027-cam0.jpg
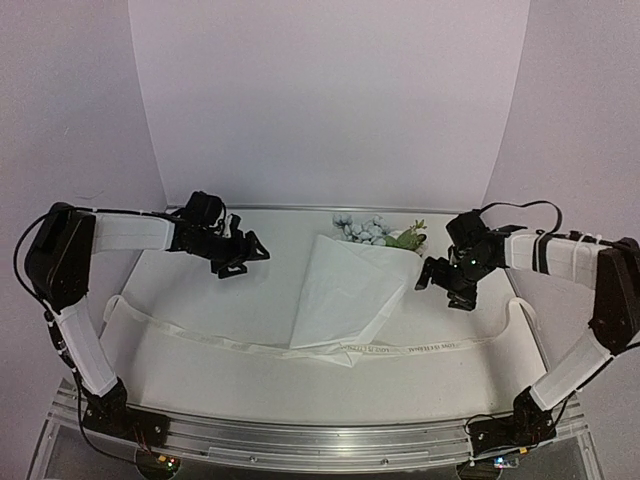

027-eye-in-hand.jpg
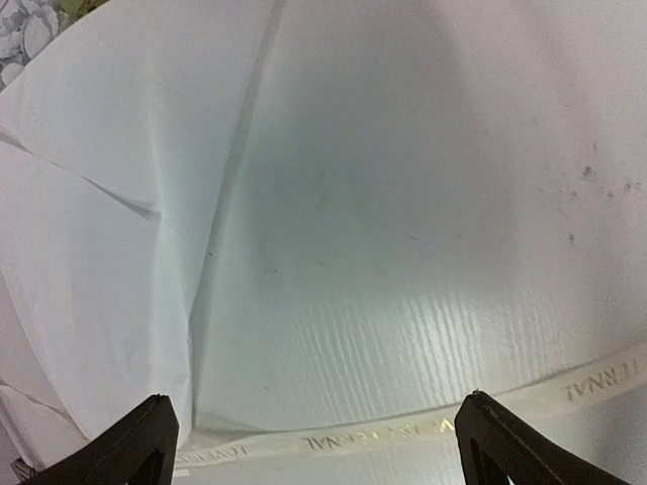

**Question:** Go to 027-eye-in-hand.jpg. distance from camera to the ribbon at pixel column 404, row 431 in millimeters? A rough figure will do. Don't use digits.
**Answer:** one hundred seventy-six millimetres

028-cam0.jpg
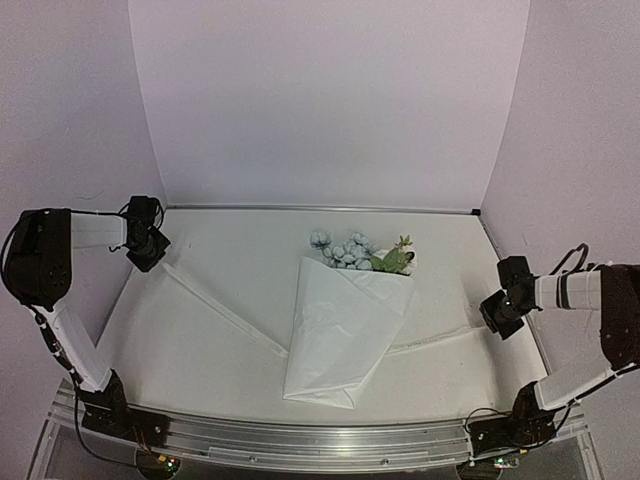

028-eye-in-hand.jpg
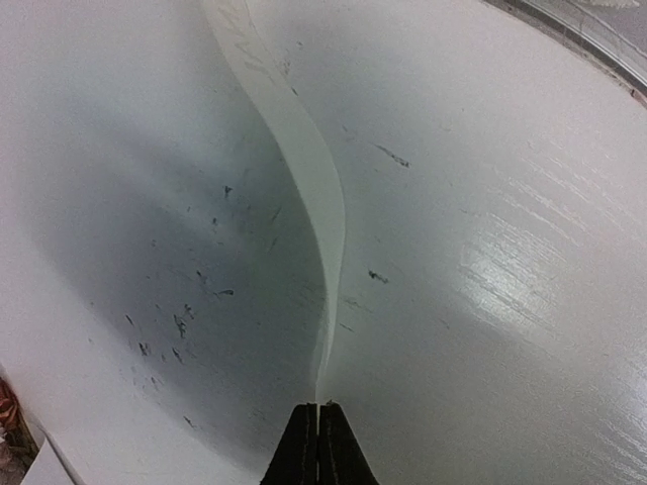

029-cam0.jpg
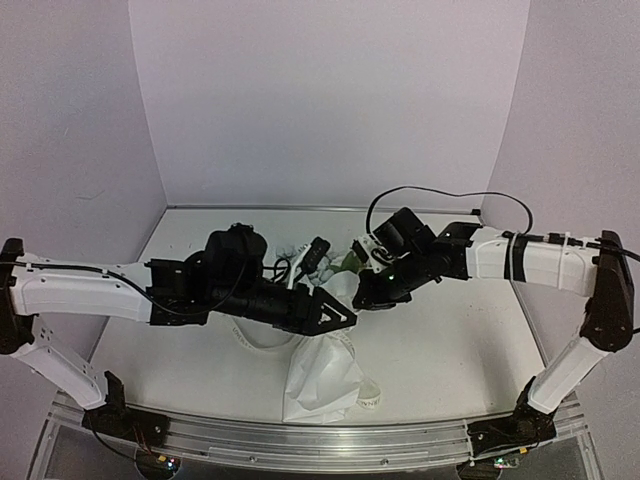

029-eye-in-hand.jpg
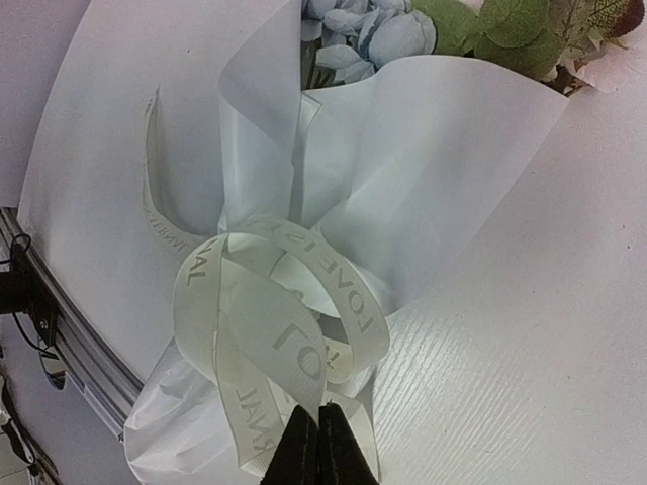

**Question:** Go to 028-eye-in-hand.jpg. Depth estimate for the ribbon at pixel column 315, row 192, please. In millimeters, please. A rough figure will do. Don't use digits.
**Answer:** ninety-three millimetres

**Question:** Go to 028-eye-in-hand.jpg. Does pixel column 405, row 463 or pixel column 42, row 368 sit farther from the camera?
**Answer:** pixel column 42, row 368

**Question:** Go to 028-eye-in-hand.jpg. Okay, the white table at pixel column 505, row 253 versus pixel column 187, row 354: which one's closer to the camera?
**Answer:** the white table at pixel column 505, row 253

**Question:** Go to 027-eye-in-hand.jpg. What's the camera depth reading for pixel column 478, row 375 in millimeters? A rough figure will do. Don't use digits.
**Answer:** one hundred fifty-seven millimetres

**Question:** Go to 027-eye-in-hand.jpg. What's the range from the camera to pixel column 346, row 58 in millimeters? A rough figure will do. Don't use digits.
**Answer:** one hundred forty-nine millimetres

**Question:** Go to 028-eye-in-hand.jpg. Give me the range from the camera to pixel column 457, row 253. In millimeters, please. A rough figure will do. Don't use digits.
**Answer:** eighty-four millimetres

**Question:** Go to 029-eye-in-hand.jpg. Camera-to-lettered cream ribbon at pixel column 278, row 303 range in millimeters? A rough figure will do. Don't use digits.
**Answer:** one hundred twenty-two millimetres

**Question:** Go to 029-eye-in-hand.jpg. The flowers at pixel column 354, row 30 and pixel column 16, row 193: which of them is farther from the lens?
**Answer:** pixel column 16, row 193

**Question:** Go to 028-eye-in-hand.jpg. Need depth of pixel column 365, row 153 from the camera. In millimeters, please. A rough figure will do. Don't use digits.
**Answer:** eighty-seven millimetres

